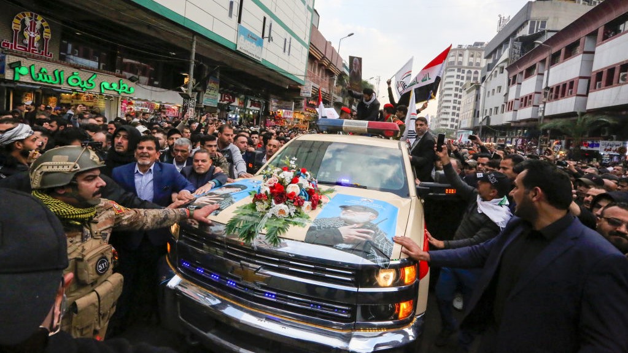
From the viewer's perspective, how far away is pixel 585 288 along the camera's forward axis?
177 cm

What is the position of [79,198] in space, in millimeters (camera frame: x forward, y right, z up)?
(2223, -1467, -138)

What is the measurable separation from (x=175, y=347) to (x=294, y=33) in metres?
30.5

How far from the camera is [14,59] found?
11.2 meters

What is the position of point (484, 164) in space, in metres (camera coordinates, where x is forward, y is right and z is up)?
(6.72, 3.23, 0.22)

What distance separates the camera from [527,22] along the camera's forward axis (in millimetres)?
51562

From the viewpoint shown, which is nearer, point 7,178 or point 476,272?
point 7,178

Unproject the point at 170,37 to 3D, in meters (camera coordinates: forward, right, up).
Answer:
(16.28, -6.58, 6.36)

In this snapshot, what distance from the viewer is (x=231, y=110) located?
29047 mm

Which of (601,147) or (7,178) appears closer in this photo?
(7,178)

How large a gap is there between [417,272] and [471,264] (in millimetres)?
468

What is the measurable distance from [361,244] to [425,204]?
288 cm

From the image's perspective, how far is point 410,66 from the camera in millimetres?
8086

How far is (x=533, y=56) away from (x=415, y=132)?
1806 inches

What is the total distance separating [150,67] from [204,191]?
62.4 ft

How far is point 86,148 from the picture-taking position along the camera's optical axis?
7.91ft

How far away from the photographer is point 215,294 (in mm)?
2721

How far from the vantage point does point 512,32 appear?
57.6 m

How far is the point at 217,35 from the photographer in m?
18.3

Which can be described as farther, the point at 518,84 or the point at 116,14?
the point at 518,84

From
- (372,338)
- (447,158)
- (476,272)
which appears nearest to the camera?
(372,338)

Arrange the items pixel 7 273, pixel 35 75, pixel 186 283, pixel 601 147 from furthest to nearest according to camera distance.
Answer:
pixel 601 147, pixel 35 75, pixel 186 283, pixel 7 273

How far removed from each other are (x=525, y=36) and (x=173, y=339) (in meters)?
58.5
